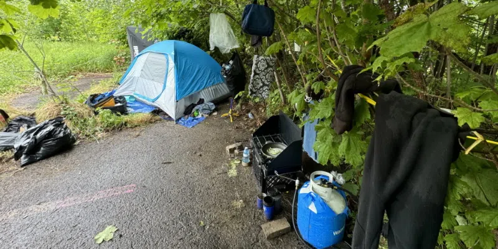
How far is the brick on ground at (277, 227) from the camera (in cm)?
209.8
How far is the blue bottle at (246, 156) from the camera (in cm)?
312.7
